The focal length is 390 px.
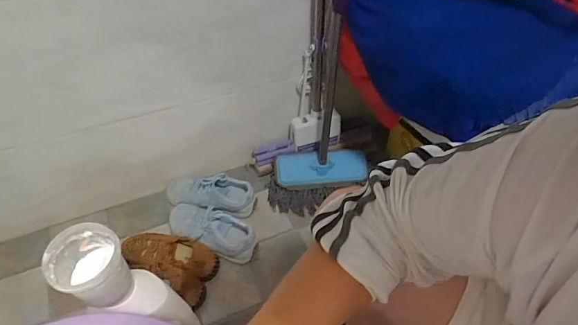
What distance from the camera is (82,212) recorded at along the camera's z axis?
0.987 metres

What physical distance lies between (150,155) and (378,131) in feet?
2.017

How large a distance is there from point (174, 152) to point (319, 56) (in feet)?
1.408

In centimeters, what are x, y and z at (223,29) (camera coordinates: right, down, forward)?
(-13.5, -27.3, 79.5)

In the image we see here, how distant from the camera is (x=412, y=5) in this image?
687mm

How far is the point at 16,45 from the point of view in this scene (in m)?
0.662

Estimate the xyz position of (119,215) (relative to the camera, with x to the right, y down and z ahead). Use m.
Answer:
(-0.445, 0.138, 1.018)

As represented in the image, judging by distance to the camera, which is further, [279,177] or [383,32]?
[279,177]

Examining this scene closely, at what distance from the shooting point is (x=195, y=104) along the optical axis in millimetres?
899

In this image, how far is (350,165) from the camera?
1038 mm

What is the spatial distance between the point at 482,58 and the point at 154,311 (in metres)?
0.689

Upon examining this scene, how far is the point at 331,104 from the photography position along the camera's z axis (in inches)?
39.29

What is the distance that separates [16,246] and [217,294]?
0.516 meters

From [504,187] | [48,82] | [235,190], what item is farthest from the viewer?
[235,190]

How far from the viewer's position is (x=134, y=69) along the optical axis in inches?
30.78

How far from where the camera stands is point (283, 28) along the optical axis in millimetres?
849

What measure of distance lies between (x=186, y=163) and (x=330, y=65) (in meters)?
0.445

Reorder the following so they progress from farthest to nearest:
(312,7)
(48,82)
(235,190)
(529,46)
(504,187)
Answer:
(235,190) → (312,7) → (48,82) → (529,46) → (504,187)

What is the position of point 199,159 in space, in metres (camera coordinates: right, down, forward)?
(-0.235, -0.009, 1.013)

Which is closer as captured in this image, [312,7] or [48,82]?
[48,82]

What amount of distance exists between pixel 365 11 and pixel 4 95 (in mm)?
698

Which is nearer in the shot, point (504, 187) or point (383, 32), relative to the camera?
point (504, 187)

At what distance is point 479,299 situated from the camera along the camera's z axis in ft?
1.349
